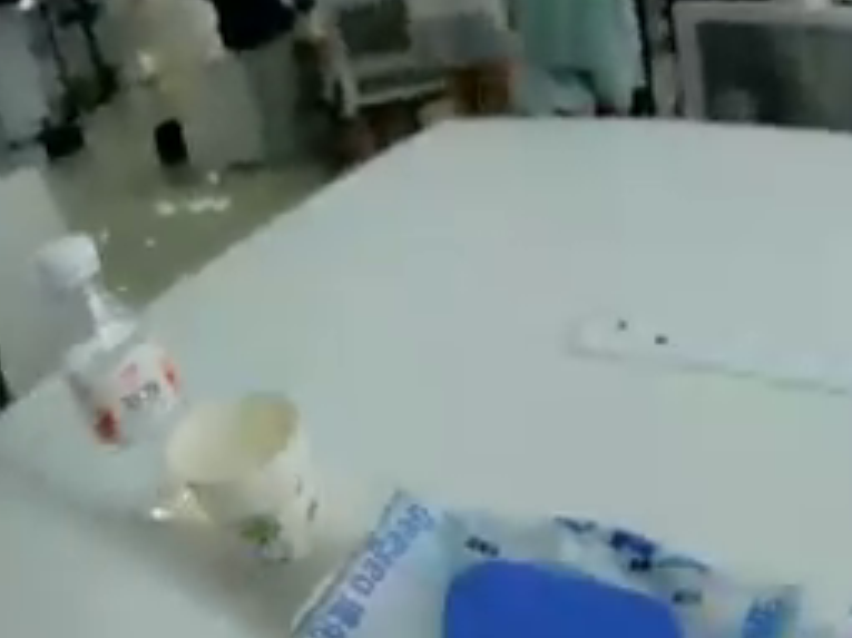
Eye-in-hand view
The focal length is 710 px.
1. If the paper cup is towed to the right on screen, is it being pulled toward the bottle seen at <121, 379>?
no
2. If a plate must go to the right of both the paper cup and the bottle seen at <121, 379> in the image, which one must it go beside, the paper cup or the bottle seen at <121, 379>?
the paper cup
